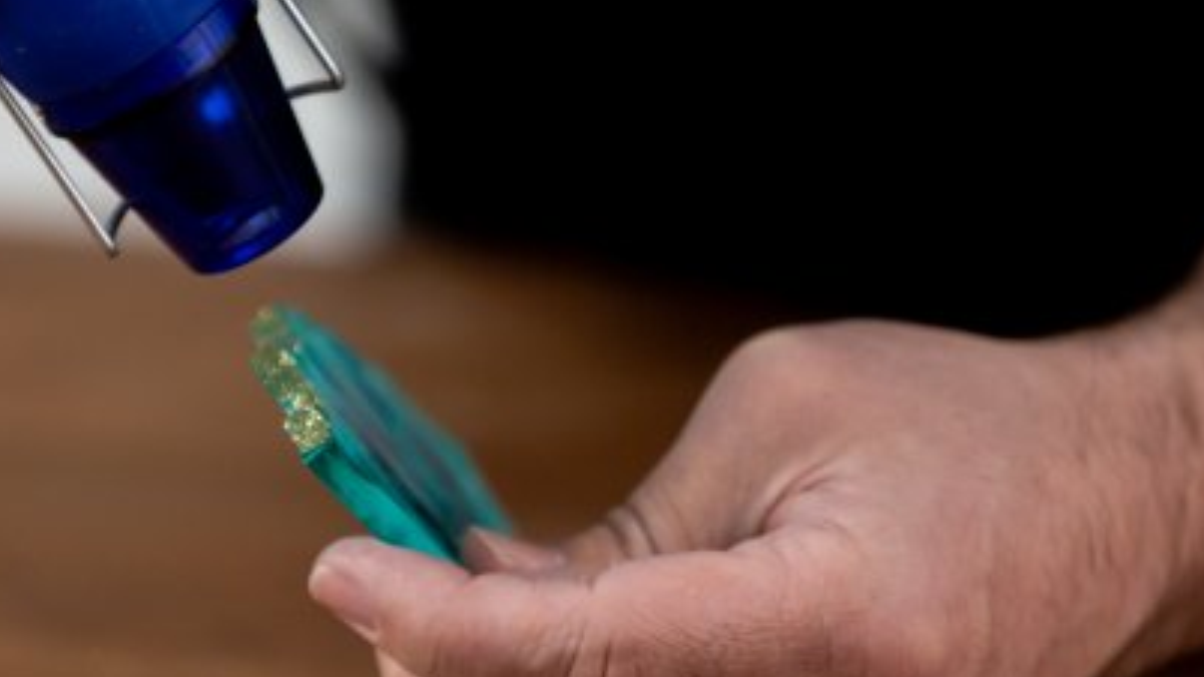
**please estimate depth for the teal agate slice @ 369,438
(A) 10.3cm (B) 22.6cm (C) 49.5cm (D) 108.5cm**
(C) 49.5cm

